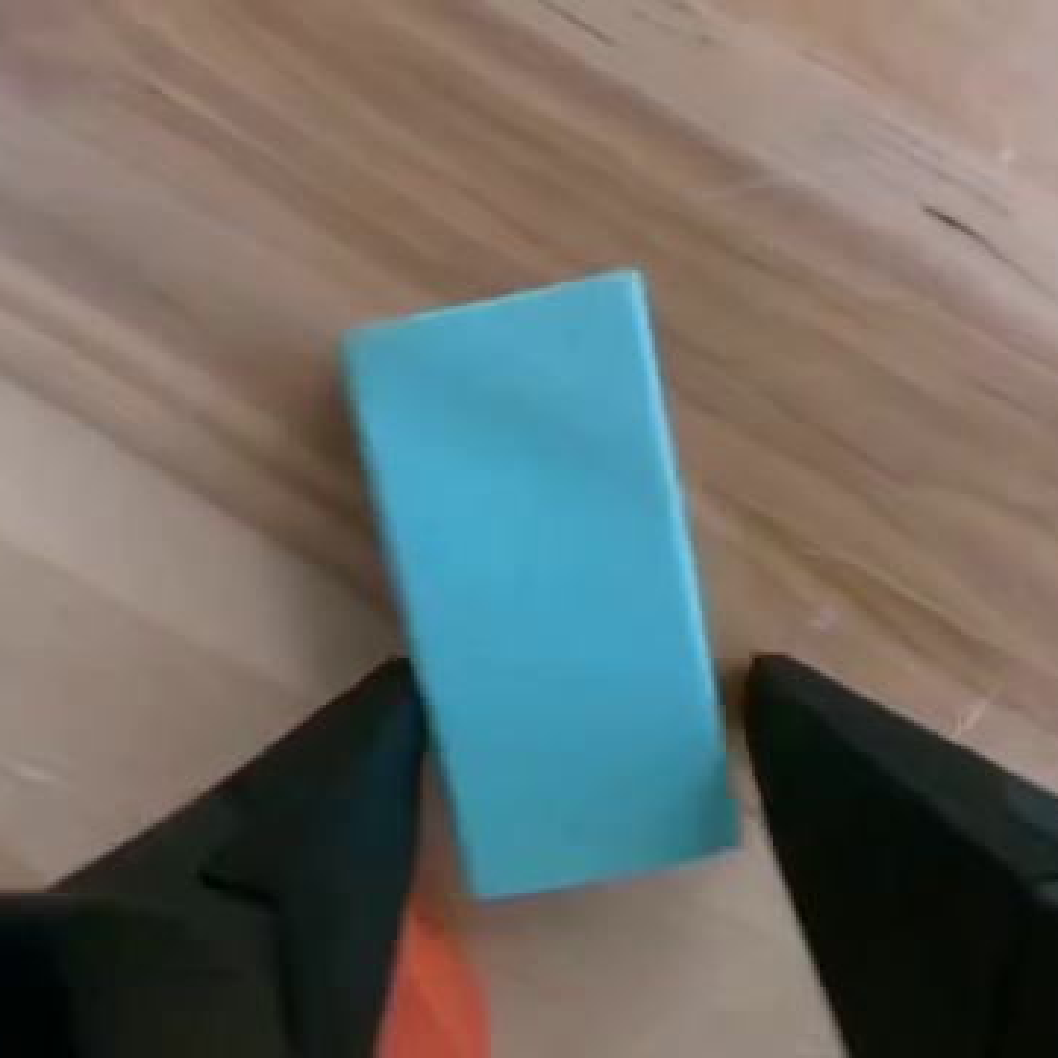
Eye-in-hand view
1. I'm curious how wide the blue bar at (542, 574) is. No need to be exact.
3 cm
2. What's the physical length of the blue bar at (542, 574)? No need to be exact.
6 cm
3. what is distance of the blue bar at (542, 574) to the camera
No need to be exact.
10 cm
